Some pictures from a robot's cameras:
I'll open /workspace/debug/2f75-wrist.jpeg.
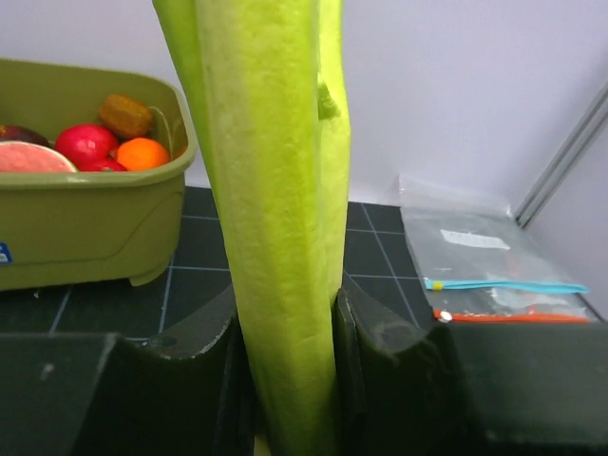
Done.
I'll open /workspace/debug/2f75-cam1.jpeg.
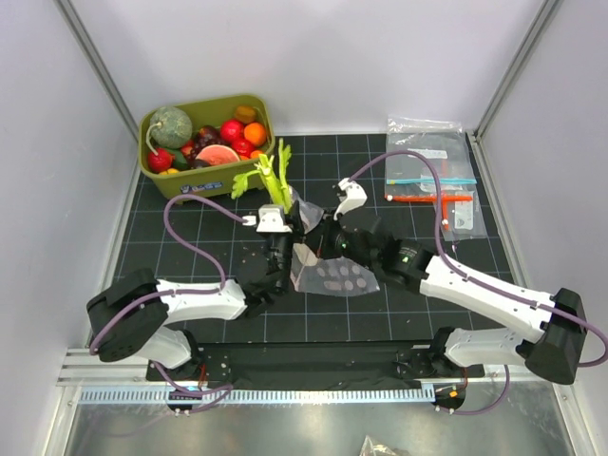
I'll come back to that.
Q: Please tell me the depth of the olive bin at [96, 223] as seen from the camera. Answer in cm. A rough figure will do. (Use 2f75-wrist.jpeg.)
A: 35 cm
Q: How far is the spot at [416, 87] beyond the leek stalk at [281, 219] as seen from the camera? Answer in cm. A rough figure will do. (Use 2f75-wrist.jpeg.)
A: 53 cm
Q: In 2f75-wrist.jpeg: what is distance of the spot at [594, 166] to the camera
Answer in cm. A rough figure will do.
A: 68 cm
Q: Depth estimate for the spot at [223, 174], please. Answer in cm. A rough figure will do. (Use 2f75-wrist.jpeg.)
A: 7 cm
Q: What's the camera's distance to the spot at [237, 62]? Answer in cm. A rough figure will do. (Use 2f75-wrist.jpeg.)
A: 6 cm
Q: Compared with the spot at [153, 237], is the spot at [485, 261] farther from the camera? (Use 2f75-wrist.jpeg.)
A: yep
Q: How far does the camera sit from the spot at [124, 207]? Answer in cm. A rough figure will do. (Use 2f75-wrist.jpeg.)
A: 35 cm
